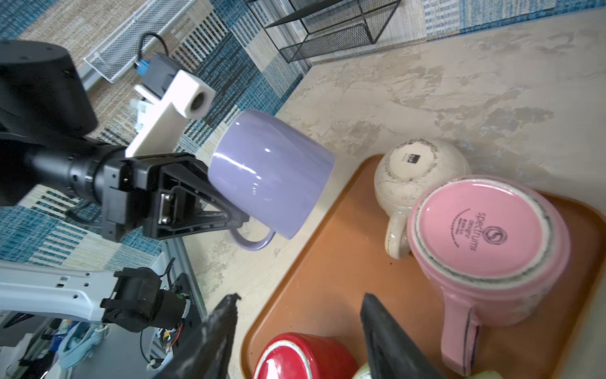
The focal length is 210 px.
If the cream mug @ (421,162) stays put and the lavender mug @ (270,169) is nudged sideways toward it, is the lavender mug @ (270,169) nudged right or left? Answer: right
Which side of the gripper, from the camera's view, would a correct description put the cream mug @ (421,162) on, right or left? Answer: right
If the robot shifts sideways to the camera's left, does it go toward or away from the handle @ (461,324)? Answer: away from
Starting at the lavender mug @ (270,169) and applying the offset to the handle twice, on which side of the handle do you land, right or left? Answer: right
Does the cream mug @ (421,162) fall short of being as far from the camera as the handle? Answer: no
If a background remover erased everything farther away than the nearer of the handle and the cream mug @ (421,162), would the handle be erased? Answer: no
